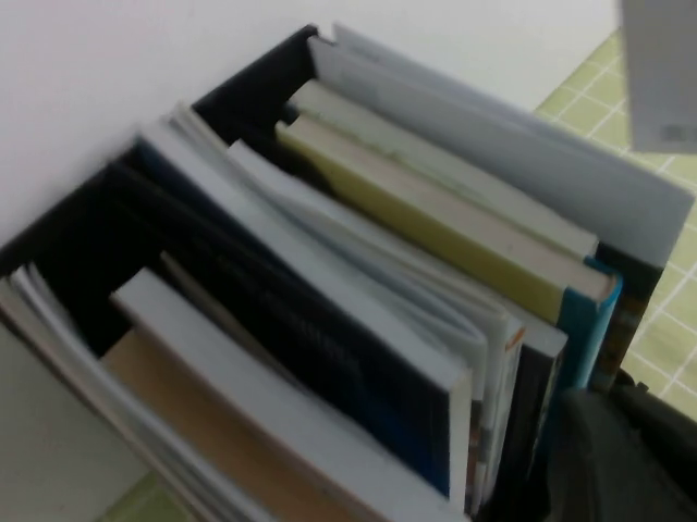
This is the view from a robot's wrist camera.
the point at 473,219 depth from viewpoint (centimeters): 30
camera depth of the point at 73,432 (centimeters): 47
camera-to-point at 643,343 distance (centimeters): 58
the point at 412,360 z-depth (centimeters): 25
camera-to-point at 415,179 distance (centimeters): 32
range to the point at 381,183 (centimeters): 32
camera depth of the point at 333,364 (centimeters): 29
